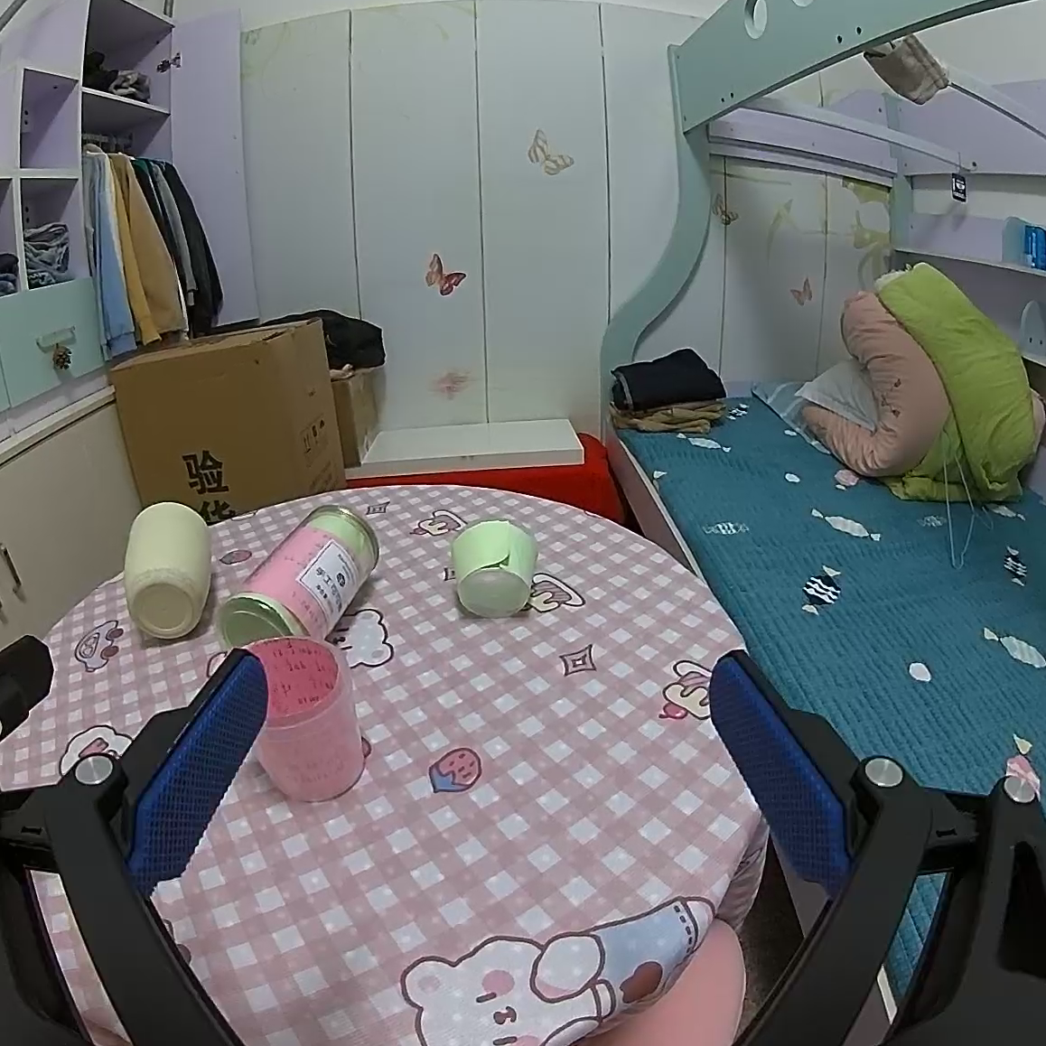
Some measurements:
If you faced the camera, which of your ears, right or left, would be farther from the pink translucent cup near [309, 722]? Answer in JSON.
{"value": "left"}
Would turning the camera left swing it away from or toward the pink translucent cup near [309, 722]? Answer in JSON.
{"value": "toward"}
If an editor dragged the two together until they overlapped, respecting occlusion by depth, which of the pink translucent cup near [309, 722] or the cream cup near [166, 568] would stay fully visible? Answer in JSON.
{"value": "the pink translucent cup"}
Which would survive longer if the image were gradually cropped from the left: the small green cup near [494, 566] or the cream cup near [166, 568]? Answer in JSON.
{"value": "the small green cup"}
